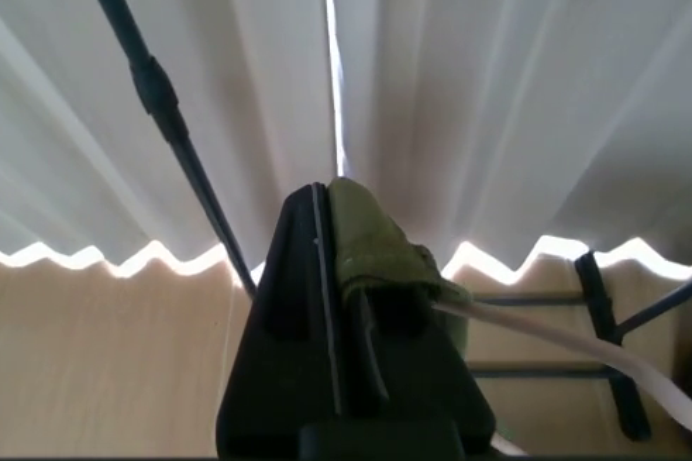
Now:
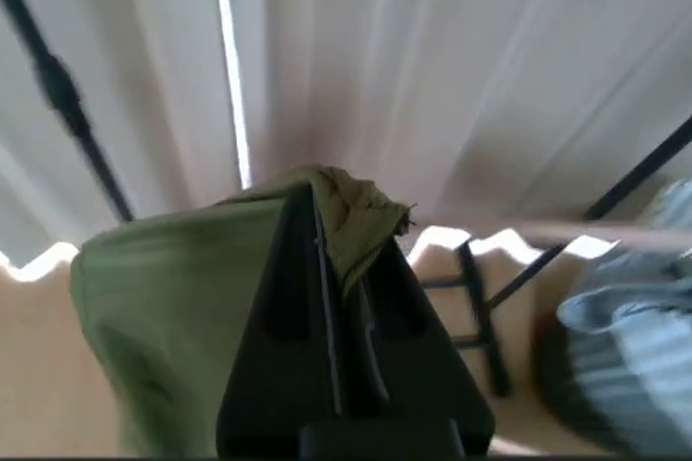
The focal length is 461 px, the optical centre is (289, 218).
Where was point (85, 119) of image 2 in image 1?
[184, 123]
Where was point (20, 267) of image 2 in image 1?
[116, 263]
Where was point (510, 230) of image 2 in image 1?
[639, 241]
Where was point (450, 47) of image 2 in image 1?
[594, 32]
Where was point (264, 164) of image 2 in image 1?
[362, 168]
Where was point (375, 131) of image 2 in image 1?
[491, 133]
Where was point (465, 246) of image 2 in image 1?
[589, 257]
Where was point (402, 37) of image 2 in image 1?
[534, 23]
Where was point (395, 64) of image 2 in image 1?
[522, 55]
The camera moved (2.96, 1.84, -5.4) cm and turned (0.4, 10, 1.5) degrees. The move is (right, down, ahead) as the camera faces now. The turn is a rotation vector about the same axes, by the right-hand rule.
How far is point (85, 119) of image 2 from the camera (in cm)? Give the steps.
In image 1: (184, 123)
Lens distortion: small
With the camera's turn undone = (184, 123) rotated by (-0.4, -10, -1.5) degrees = (93, 125)
Disparity in x = 93 - 85 = 8 px, too small to triangulate
Estimated depth: about 47.6 cm
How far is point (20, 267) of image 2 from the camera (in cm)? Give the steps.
In image 1: (116, 263)
Lens distortion: small
With the camera's turn undone = (116, 263) rotated by (-0.4, -10, -1.5) degrees = (18, 276)
Disparity in y = 276 - 267 = 9 px, too small to triangulate
Estimated depth: about 123.1 cm
